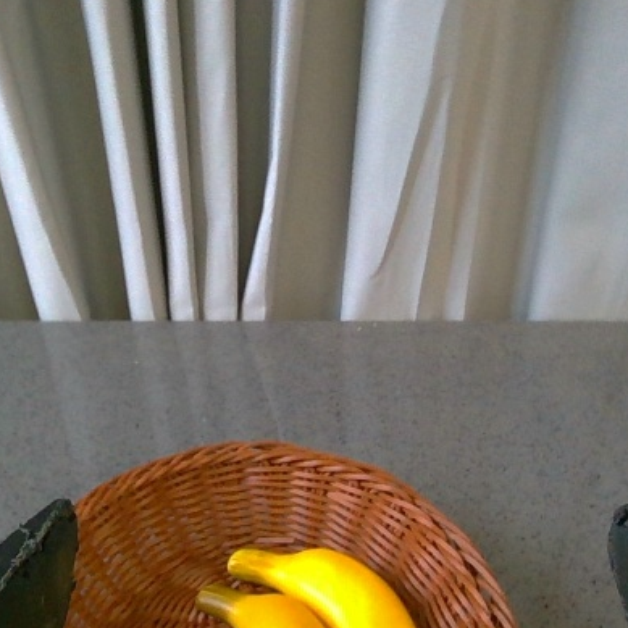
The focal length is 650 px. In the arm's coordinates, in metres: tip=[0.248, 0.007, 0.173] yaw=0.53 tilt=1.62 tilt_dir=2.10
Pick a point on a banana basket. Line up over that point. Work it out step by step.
Banana basket: at (451, 596)
Spot straight below the gripper: below the picture
Error right in the picture: about 0.064 m
Error up in the picture: about 0.151 m
Picture right, in the arm's axes = (cos(yaw), sin(yaw)) = (cos(0.53), sin(0.53)) = (0.863, 0.506)
Picture up, in the arm's axes = (-sin(yaw), cos(yaw)) = (-0.506, 0.863)
Move = error right * picture right + error up * picture up = 0.064 * (0.863, 0.506) + 0.151 * (-0.506, 0.863) = (-0.021, 0.163) m
New position = tip + move = (0.248, 0.007) + (-0.021, 0.163) = (0.227, 0.170) m
Length of the move = sqrt((-0.021)^2 + 0.163^2) = 0.164 m
Lined up before moving (within 0.02 m)? 0.164 >= 0.02, so no
